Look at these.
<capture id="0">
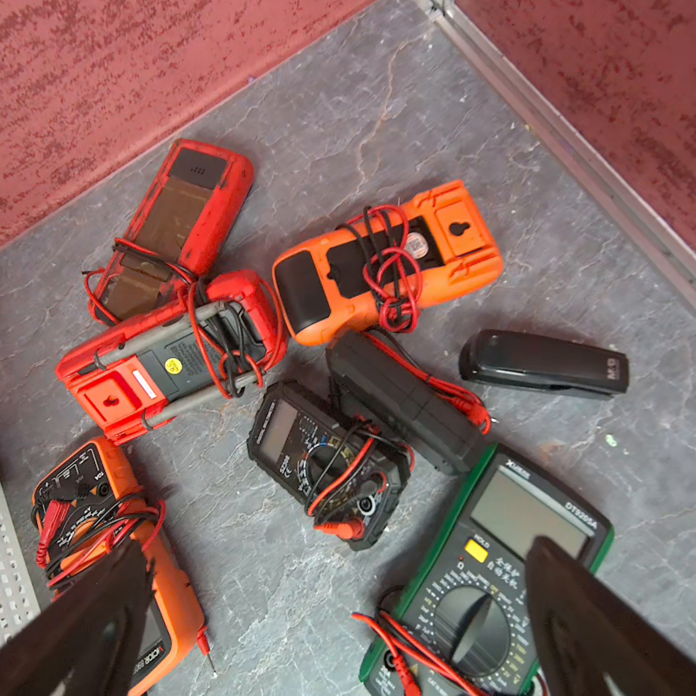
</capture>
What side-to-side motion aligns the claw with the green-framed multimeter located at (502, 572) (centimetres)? right 10.7 cm
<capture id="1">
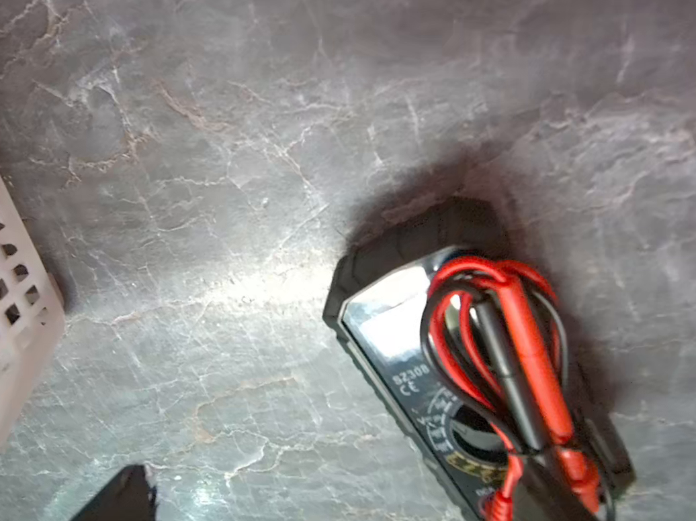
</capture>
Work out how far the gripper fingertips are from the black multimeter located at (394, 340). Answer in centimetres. about 6.0 cm
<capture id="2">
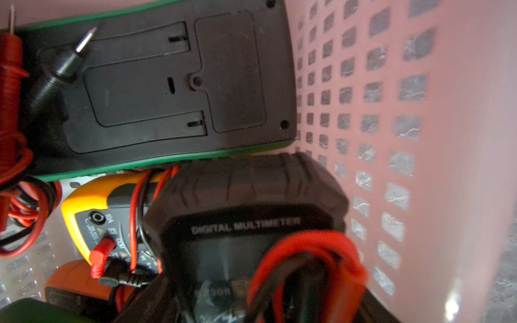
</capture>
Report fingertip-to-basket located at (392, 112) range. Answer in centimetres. about 8.6 cm
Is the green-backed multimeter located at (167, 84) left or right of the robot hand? left
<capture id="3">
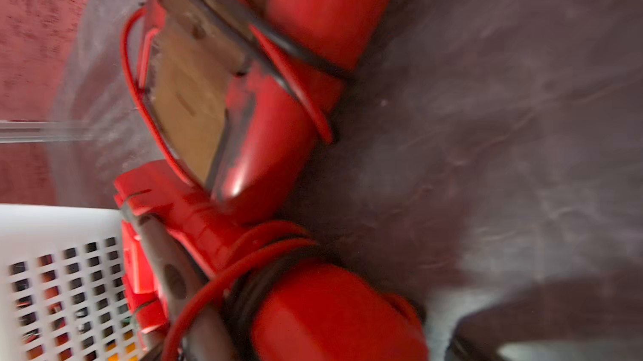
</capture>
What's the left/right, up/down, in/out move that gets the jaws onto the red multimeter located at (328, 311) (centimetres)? right 0.5 cm / up 2.6 cm / back 0.6 cm
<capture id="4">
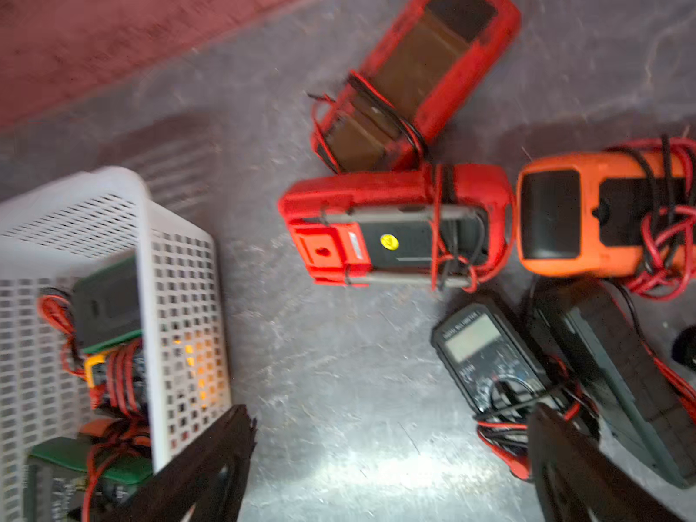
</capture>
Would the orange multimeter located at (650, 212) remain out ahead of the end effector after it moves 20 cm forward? no
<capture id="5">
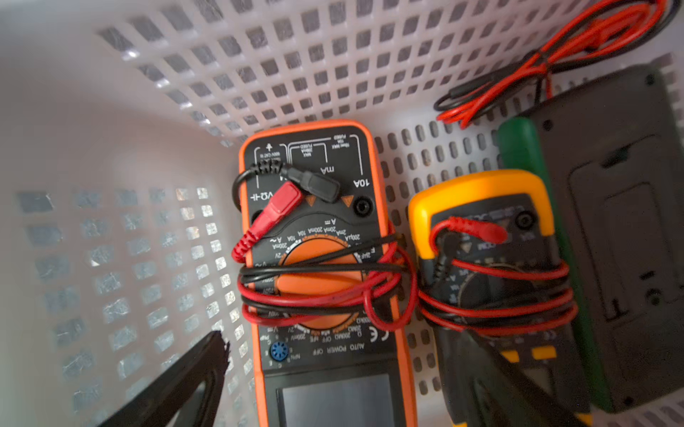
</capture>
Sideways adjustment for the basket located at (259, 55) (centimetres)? left 3.3 cm
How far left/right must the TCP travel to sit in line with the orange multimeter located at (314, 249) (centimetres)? left 1.3 cm
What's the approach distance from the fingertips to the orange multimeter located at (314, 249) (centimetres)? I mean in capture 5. about 3.4 cm
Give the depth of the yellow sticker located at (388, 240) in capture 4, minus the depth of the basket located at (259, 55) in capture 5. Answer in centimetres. 12.2 cm
